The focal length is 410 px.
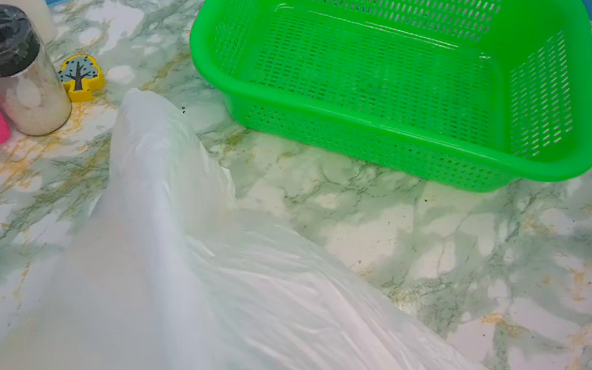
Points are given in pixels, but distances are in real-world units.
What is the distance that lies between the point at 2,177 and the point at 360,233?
37.0 centimetres

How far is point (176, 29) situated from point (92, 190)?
0.768 ft

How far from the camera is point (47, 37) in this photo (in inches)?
18.30

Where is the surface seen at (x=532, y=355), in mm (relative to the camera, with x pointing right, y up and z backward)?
(203, -142, -390)

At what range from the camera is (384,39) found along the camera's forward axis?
1.802 ft

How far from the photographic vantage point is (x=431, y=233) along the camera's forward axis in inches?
17.02

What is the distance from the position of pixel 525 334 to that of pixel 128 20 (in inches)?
21.49

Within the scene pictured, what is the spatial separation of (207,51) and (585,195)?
42.1 cm

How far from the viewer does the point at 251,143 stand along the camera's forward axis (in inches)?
17.65

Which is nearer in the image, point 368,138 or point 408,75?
point 368,138

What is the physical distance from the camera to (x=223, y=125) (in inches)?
17.88

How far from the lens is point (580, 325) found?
41.1 cm

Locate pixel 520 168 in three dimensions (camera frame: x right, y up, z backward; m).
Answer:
(0.177, 0.012, -0.359)

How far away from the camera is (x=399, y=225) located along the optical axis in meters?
0.430

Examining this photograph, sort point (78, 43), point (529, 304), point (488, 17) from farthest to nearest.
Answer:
point (488, 17), point (78, 43), point (529, 304)

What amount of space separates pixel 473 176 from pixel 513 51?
0.647 feet

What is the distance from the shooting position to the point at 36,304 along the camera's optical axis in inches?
13.06

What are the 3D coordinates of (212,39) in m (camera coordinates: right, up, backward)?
(-0.083, 0.133, -0.392)

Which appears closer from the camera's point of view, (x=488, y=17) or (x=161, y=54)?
(x=161, y=54)

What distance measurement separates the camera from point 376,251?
1.355ft

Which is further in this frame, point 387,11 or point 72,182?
point 387,11

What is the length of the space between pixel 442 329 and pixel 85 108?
42.5 cm

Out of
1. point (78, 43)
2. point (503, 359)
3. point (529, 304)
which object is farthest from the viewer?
point (78, 43)
